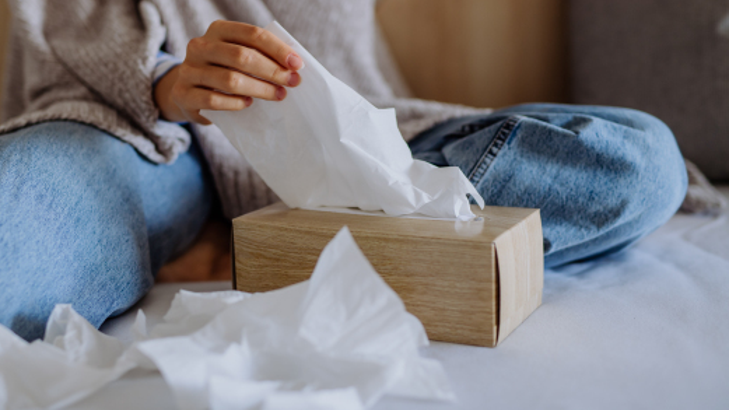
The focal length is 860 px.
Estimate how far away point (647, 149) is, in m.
0.71
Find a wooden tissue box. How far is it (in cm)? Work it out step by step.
Pixel: (410, 262)
Opposite edges: (234, 239), (542, 281)
Size in pixels = √((542 − 234)² + (281 − 239)²) = 311 px
Actual size ≈ 21.7 cm
Distance = focal length × actual size ÷ size in pixels = 860 × 21.7 ÷ 311 = 60.0 cm
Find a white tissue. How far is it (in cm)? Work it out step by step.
Pixel: (339, 150)
Opposite edges: (202, 111), (482, 206)
Size in pixels = √((482 − 202)² + (206 − 111)²) = 296 px
Actual size ≈ 22.2 cm
Distance = focal length × actual size ÷ size in pixels = 860 × 22.2 ÷ 296 = 64.5 cm
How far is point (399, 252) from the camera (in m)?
0.60
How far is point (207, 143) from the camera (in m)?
0.86
